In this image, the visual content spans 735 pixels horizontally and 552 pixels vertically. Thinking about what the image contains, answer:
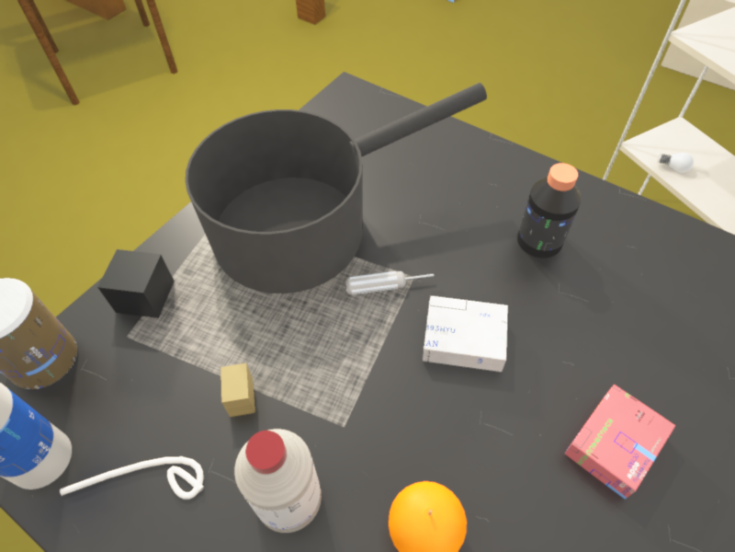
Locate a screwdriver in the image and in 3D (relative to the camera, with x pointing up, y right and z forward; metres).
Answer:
(378, 281), at (-0.007, 0.012, 0.670)

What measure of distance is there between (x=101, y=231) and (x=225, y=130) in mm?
1252

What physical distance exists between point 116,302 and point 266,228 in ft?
0.660

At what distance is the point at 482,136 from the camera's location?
2.763 ft

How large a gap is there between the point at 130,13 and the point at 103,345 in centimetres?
232.2

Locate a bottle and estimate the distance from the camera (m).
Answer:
(549, 212), 0.646 m

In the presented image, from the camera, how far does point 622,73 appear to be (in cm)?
218.0

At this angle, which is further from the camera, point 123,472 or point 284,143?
point 284,143

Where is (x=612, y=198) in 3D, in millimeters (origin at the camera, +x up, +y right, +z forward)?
(104, 328, 766)

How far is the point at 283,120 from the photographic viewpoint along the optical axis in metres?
0.717

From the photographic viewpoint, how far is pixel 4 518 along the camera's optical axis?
4.199 ft

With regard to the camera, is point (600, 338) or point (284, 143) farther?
point (284, 143)

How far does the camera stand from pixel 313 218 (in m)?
0.749

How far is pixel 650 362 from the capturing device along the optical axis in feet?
2.050

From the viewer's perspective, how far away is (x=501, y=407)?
59.8 centimetres

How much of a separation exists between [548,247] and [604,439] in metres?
0.240

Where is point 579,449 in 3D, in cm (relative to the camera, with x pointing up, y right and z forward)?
(-16.4, 20.1, 54.3)

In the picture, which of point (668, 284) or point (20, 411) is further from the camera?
point (668, 284)

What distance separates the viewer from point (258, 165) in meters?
0.763
